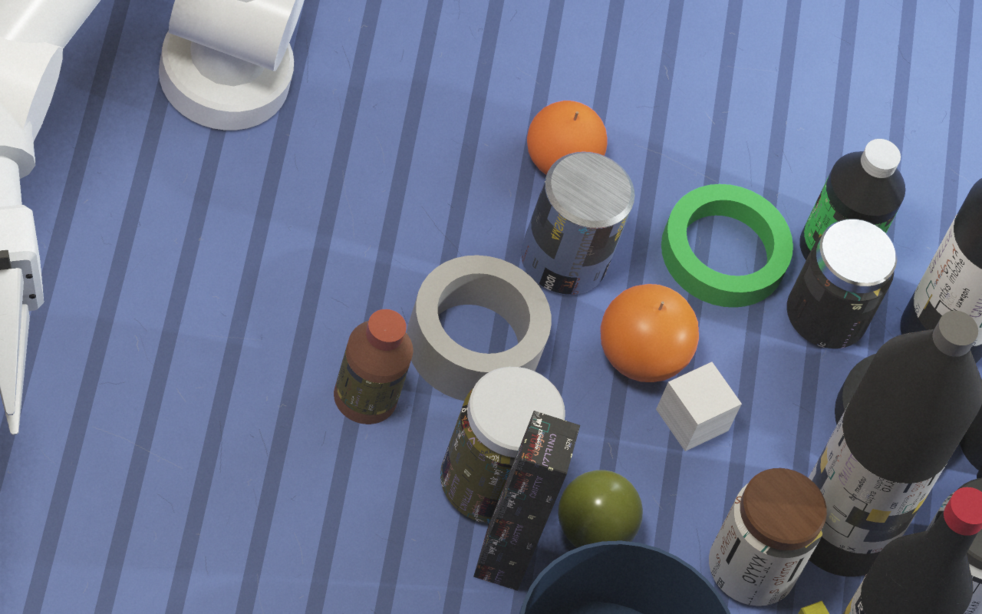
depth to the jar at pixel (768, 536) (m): 2.59
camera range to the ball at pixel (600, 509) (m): 2.62
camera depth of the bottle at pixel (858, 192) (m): 2.77
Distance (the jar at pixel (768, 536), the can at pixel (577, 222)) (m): 0.31
